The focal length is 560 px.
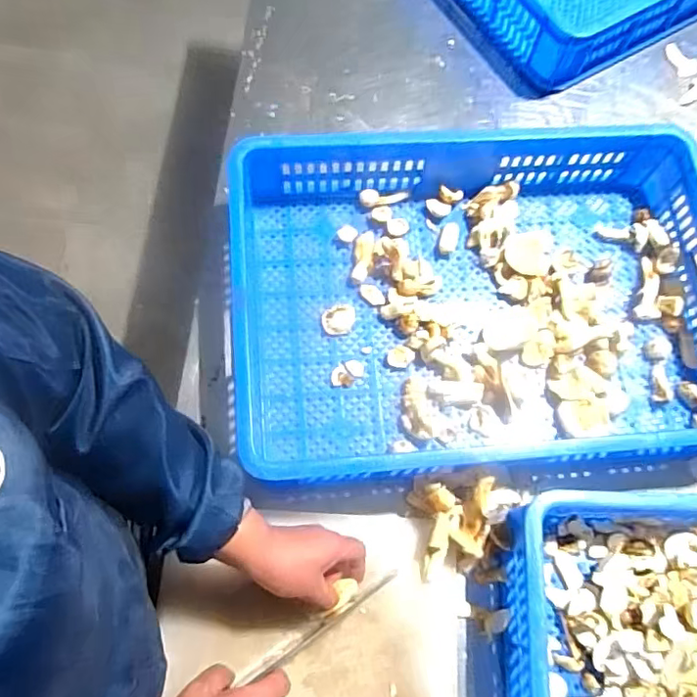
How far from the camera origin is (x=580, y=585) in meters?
0.595

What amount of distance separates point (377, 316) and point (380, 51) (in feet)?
1.504

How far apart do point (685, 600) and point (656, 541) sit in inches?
2.60

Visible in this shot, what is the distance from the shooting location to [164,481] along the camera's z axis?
406mm

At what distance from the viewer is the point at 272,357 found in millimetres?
688

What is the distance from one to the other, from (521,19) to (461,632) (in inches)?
33.75

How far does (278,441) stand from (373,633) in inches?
9.22

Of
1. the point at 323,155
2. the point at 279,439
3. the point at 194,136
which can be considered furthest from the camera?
the point at 194,136

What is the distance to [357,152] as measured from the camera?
0.716 m

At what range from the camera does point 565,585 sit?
0.598m

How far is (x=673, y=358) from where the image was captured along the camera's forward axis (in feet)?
2.350

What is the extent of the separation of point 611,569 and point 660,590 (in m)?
0.050

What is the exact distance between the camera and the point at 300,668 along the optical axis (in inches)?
21.59

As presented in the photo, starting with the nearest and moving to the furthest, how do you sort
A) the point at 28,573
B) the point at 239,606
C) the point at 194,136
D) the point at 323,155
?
the point at 28,573
the point at 239,606
the point at 323,155
the point at 194,136

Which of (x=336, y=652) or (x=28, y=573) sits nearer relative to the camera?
(x=28, y=573)

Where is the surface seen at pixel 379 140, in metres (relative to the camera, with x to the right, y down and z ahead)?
(0.039, -0.253, 0.707)

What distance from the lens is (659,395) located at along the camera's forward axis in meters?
0.696

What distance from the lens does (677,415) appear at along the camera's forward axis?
26.95 inches

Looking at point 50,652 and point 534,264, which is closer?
point 50,652

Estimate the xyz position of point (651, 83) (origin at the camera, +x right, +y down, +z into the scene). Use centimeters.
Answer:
(48.4, -41.8, 92.0)

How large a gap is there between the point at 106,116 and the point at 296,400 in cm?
143.6

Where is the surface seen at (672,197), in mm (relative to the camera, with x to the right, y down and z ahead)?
(431, -198, 754)
